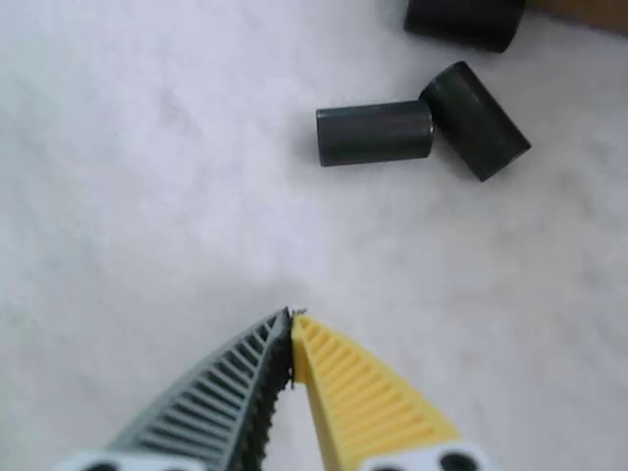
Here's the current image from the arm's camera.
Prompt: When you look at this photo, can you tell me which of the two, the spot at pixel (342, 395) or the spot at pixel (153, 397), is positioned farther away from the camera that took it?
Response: spot at pixel (153, 397)

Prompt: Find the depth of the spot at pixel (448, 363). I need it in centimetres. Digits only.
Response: 13.7

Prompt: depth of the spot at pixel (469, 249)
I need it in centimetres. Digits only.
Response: 14.2

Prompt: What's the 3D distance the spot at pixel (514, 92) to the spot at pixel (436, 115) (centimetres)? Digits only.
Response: 3.1

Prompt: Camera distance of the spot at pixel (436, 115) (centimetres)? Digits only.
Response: 14.0

